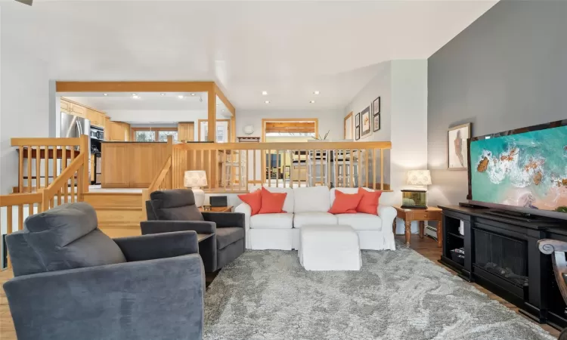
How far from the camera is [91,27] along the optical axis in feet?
12.5

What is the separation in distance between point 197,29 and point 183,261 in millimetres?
3338

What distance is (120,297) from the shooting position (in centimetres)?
148

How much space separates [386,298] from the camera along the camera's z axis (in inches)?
94.0

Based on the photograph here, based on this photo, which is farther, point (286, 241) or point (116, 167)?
point (116, 167)

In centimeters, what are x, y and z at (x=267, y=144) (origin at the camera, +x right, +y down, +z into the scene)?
(-31, -48, 538)

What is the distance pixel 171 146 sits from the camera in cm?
466

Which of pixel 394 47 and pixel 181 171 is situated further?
pixel 181 171

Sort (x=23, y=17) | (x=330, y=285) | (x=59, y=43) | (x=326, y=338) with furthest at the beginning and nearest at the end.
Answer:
1. (x=59, y=43)
2. (x=23, y=17)
3. (x=330, y=285)
4. (x=326, y=338)

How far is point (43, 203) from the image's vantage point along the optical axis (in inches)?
135

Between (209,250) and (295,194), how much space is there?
1.99m

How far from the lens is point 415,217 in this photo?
4.09 meters

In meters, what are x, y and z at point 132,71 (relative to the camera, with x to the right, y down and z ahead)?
(-2.91, -1.90, 5.51)

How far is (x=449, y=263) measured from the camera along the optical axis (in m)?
3.20

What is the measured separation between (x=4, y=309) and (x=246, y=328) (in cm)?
188

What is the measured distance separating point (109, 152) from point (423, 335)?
613 centimetres

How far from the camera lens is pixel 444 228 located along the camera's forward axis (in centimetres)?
331

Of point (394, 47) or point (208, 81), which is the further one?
point (208, 81)

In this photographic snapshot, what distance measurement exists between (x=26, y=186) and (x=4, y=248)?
5.67 ft

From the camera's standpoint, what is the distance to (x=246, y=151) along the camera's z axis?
5.46 m

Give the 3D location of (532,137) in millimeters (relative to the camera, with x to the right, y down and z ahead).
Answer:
(2077, -268, 2379)

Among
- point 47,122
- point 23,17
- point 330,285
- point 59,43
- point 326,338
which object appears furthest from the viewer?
point 47,122

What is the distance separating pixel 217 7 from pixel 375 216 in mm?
3335
